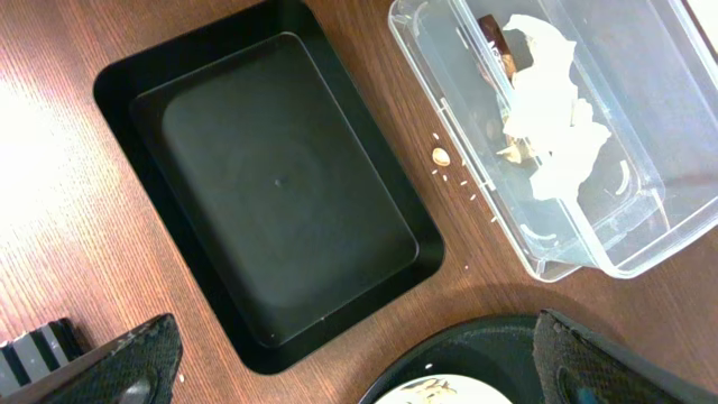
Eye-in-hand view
> please estimate depth for the shallow black tray at [281, 192]
Looks like 330 mm.
> Compared with pixel [248, 51], is pixel [619, 376] farther from the camera?
no
> Give an estimate of the distance between pixel [568, 348] and the shallow black tray at [281, 192].
Somewhere around 279 mm.
> What is the Euclidean distance between pixel [275, 51] and pixel [337, 25]?
It's about 68 mm.
> What's the straight distance from pixel [165, 144] over to pixel [619, 376]?
Around 342 mm.
> Can you tell if pixel [337, 25] is more than 760 mm away from the camera?
no
